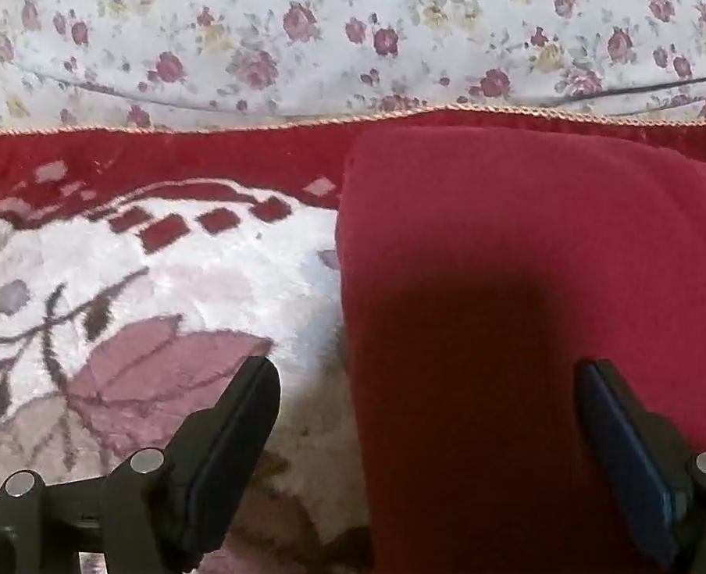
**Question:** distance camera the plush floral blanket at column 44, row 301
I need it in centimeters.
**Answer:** 21.5 centimeters

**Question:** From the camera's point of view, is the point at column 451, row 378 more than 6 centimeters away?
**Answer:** Yep

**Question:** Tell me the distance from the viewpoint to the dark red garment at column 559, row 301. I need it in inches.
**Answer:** 5.0 inches

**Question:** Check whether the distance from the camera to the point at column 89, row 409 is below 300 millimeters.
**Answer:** Yep

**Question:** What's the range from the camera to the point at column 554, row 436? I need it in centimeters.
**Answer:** 10.5 centimeters

